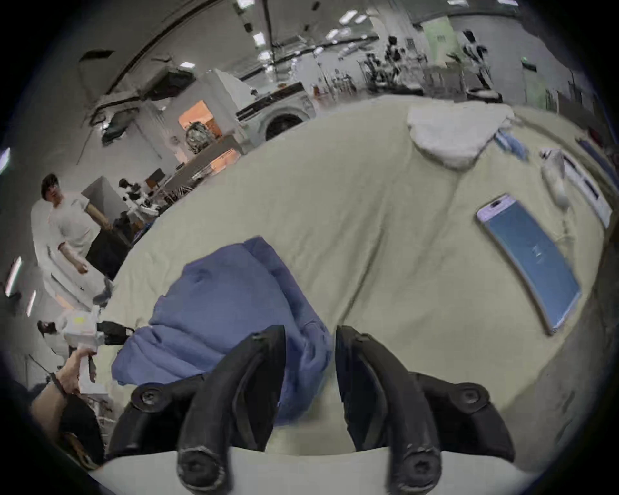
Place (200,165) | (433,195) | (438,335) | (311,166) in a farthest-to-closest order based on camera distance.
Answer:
(200,165) > (311,166) > (433,195) > (438,335)

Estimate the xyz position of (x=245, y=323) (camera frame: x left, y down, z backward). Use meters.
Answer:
(0.064, 0.075, -0.166)

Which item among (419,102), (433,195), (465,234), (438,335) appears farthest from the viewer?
(419,102)

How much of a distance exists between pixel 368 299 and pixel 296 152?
46.3cm

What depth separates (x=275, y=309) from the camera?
0.166 meters

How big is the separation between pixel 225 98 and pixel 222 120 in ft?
2.461

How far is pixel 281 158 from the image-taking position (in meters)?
0.497

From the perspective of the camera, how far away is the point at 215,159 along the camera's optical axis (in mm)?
1227

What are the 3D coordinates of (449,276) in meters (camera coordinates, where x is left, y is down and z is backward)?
(-0.120, 0.024, -0.127)

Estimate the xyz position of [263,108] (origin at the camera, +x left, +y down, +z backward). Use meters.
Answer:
(0.352, -1.066, -1.111)

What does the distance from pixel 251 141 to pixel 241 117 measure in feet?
0.747

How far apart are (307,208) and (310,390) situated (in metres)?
0.232

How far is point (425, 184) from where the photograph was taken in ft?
0.658

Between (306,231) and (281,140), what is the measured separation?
2.128 feet

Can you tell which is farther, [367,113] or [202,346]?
[367,113]

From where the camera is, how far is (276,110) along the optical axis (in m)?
1.141

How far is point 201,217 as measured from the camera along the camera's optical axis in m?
0.485

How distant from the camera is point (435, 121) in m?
0.273

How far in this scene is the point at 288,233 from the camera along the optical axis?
254 millimetres

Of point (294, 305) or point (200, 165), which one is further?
point (200, 165)

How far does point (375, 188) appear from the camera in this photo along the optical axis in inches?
9.28

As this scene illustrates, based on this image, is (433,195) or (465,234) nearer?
(465,234)

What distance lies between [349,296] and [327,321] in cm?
3.0
